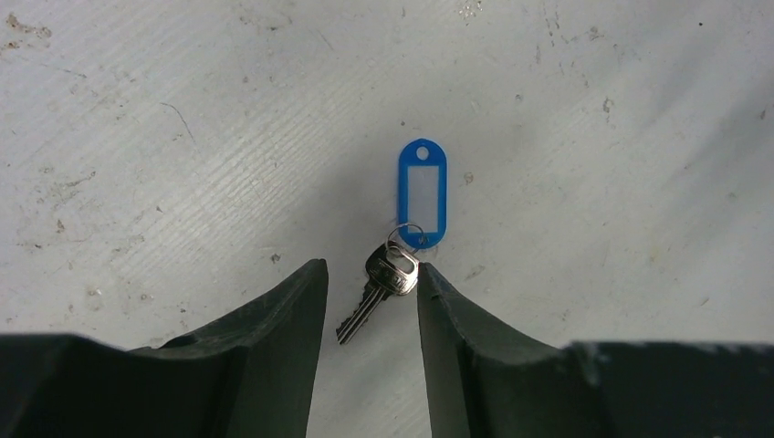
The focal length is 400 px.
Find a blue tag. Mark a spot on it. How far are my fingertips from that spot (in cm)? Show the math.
Where the fingertips would meet: at (371, 268), depth ≈ 14.9 cm
Blue tag: at (423, 157), depth ≈ 17.8 cm
Ahead = object depth − fingertip depth = 17.8 − 14.9 = 2.9 cm
Right of the fingertips ≈ 2.2 cm
Down from the fingertips ≈ -4.7 cm
Straight-line distance = √(ahead² + right² + down²) = √(2.9² + 2.2² + (-4.7)²) = 5.9 cm
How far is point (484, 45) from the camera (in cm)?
17.7
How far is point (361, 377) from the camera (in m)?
0.186
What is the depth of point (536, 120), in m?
0.185
